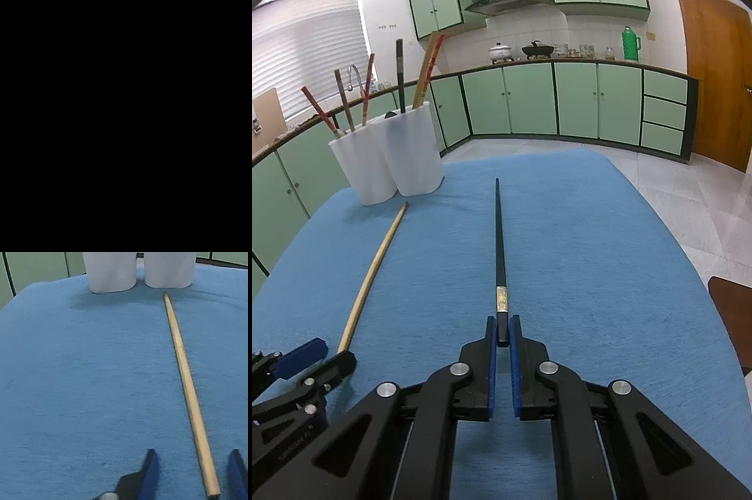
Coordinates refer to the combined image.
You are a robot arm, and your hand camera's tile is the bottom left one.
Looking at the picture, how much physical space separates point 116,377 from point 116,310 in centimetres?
11.0

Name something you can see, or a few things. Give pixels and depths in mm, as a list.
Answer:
- long pale wooden chopstick (187, 388): 151 mm

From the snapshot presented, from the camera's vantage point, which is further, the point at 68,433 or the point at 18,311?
the point at 18,311

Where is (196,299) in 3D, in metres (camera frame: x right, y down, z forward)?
(0.081, -0.093, 0.253)

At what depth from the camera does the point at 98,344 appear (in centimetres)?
21.1

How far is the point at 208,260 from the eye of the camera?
1.848m

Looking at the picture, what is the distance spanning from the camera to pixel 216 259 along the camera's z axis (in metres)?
1.801

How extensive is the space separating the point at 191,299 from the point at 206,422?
0.173 metres

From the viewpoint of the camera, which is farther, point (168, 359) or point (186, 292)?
point (186, 292)

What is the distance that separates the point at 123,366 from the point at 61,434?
0.236ft

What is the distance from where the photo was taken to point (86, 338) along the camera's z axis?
0.728 feet

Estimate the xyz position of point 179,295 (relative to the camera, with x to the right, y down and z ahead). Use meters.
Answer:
(0.064, -0.100, 0.265)

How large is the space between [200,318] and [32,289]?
0.321m

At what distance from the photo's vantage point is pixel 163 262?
25.6 centimetres

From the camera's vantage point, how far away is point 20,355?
0.226 metres

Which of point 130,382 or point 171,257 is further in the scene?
point 171,257

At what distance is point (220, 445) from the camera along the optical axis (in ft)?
0.394

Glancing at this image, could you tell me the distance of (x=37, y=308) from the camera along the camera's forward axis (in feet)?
1.005
